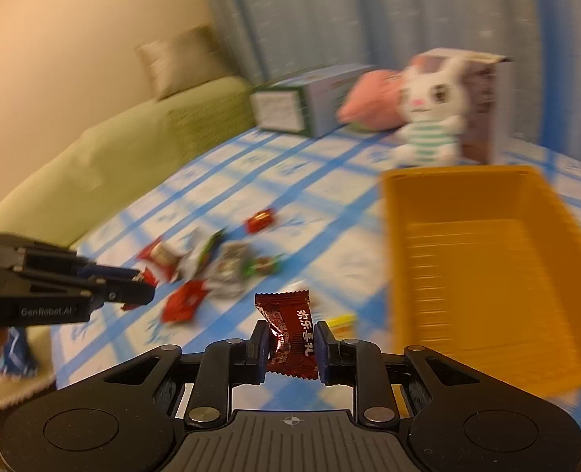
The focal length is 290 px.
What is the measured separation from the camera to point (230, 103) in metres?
1.346

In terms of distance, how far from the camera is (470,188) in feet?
1.020

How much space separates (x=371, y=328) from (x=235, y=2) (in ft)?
5.282

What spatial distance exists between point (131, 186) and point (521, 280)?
61.34 inches

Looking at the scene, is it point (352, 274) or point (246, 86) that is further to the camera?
point (246, 86)

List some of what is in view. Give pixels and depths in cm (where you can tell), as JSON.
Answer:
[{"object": "orange tray", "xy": [404, 260]}, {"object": "dark red candy", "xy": [290, 332], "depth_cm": 13.9}]

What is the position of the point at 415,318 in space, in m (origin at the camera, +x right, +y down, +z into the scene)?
(0.113, 0.074, 0.248)

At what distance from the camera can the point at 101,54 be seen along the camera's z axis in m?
1.199

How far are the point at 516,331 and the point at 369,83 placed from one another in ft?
1.734

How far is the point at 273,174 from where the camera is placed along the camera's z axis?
0.541 meters

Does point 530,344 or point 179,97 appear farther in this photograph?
point 179,97

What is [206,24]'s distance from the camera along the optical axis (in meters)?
1.459

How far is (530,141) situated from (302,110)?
0.517 meters

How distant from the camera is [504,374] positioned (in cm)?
18.4

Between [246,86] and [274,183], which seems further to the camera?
[246,86]

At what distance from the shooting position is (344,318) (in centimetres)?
27.2

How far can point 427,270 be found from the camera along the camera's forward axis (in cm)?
29.0

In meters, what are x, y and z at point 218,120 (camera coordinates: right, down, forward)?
(-0.343, -0.554, 1.329)
